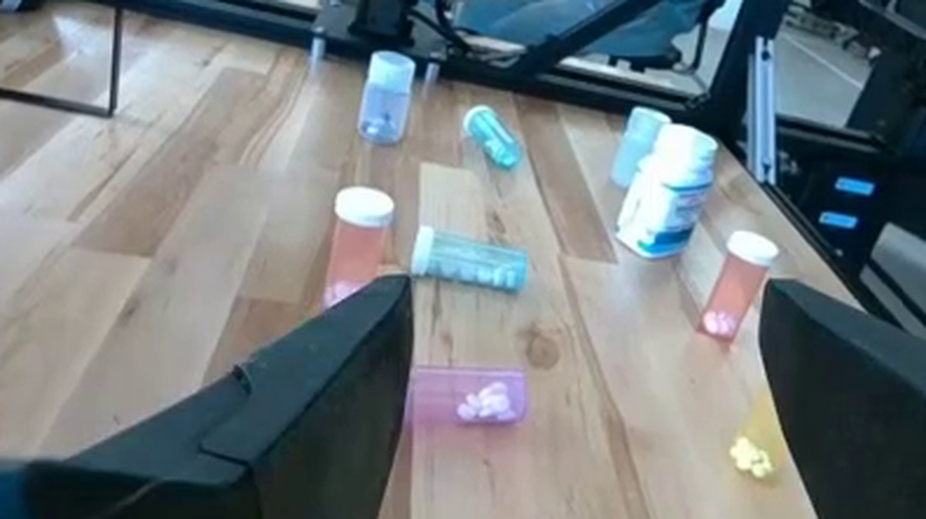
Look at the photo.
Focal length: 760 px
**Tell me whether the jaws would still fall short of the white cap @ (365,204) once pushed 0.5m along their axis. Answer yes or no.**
No.

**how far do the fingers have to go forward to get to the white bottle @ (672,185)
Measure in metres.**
Approximately 0.368m.

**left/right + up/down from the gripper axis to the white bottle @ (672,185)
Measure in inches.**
Right: 3.1in, down: 4.5in.

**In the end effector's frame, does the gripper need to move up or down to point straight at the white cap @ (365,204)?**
Down.

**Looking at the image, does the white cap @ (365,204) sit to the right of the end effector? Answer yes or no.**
No.

